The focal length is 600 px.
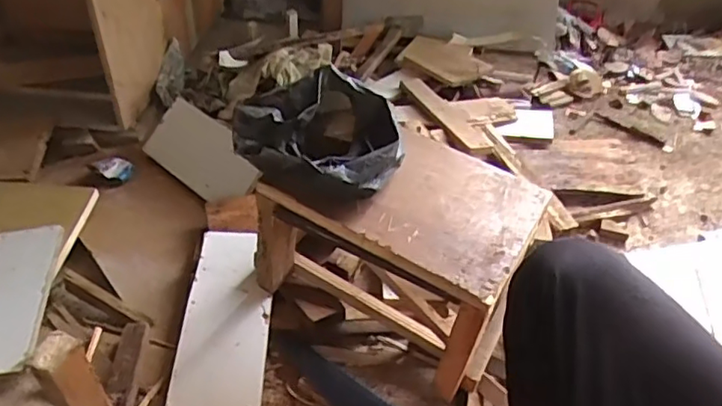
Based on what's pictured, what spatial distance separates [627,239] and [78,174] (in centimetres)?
104.1

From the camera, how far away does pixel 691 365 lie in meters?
0.469

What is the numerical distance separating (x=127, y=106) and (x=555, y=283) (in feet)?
3.361

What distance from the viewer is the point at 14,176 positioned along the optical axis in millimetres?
1114

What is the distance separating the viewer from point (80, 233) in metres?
1.000

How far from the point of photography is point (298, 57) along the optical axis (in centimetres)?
130.8

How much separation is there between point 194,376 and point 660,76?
4.863ft

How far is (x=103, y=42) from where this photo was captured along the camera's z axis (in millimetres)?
1166

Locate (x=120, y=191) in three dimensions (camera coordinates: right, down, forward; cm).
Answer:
(-44.7, -2.1, 110.4)

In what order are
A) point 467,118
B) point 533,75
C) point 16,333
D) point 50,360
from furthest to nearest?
point 533,75
point 467,118
point 16,333
point 50,360

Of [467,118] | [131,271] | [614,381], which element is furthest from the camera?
[467,118]

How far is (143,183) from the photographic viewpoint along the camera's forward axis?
1125 mm

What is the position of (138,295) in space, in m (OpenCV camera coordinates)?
(-0.352, 0.147, 0.944)

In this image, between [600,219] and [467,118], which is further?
[467,118]

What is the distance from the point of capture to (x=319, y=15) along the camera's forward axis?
5.623 feet

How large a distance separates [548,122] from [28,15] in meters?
1.204

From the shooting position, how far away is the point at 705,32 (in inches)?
74.98

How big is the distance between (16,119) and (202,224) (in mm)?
576

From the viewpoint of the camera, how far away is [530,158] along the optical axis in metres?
1.249

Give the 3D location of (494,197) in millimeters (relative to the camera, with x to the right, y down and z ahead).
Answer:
(172, -8, 769)

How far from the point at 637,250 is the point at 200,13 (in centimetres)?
119.1

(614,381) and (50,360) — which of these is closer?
(50,360)

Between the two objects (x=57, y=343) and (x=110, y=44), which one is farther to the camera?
(x=110, y=44)
